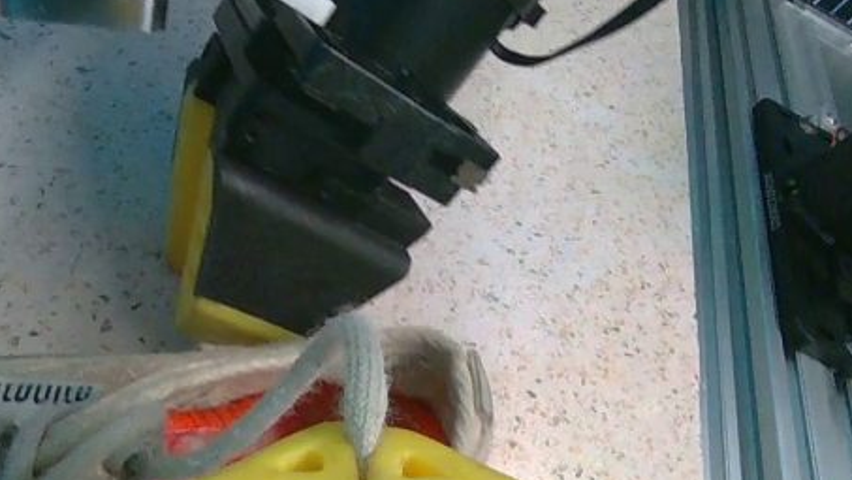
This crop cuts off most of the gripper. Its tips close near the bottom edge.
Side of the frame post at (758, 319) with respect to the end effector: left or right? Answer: That's right.
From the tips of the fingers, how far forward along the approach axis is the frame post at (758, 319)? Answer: 231 millimeters forward.
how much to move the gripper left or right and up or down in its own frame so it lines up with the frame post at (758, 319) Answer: Go 195 millimeters right and 141 millimeters down.
